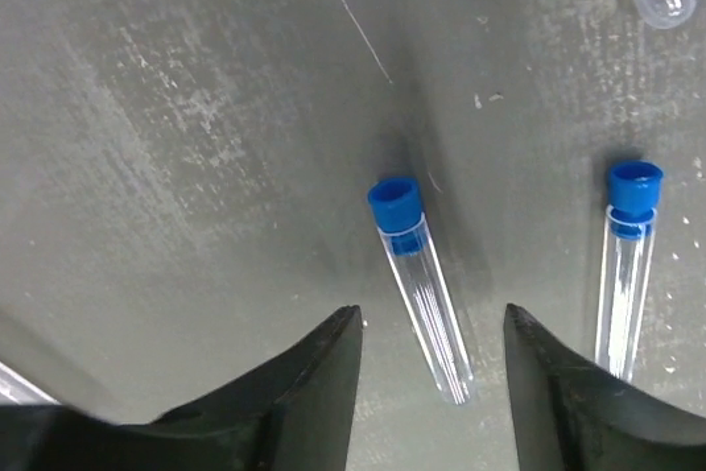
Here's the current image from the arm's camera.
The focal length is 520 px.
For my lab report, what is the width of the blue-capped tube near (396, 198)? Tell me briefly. The blue-capped tube near (396, 198) has a width of 1.4cm.
